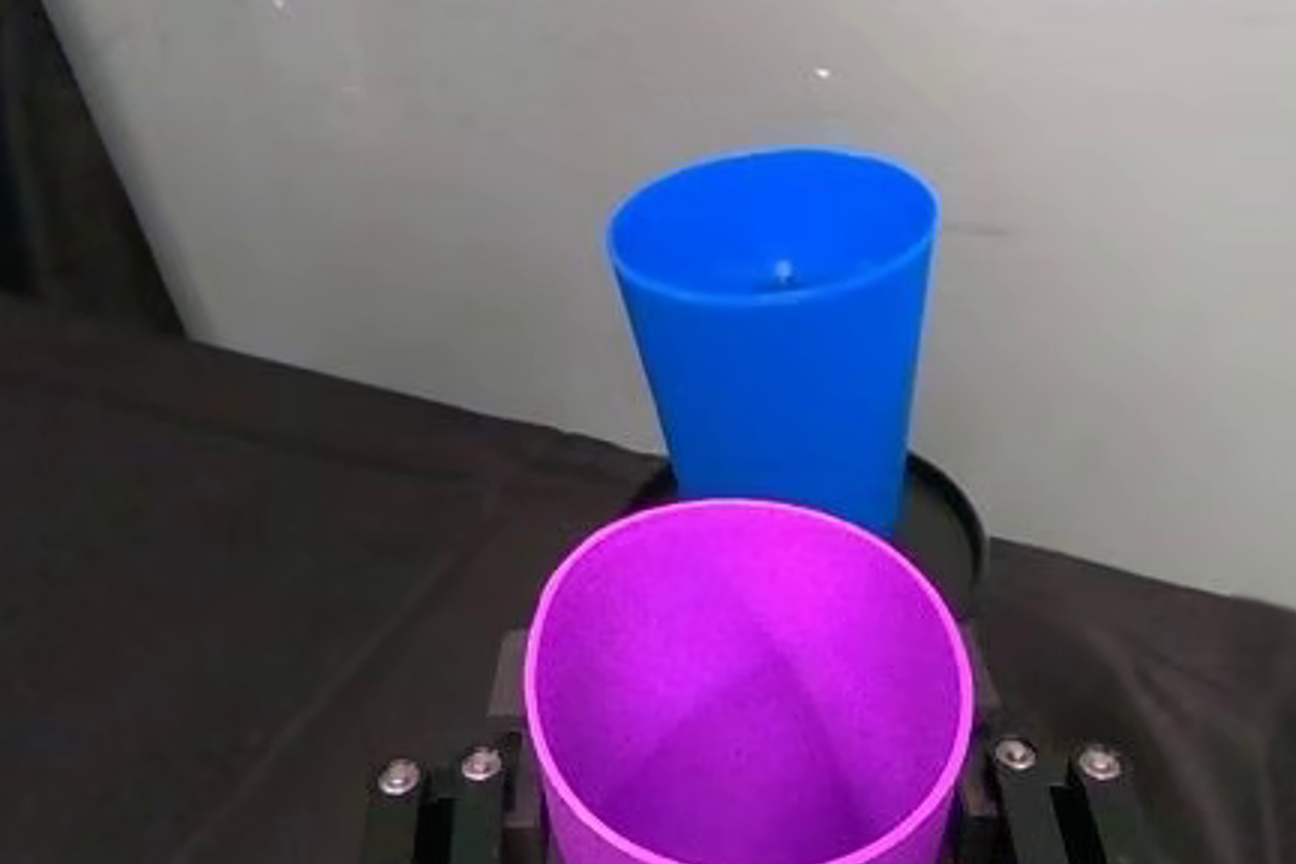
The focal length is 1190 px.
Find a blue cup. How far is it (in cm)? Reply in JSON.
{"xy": [769, 268], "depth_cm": 25.5}
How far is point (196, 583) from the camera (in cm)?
41.5
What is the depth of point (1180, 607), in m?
0.359
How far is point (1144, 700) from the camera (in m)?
0.322
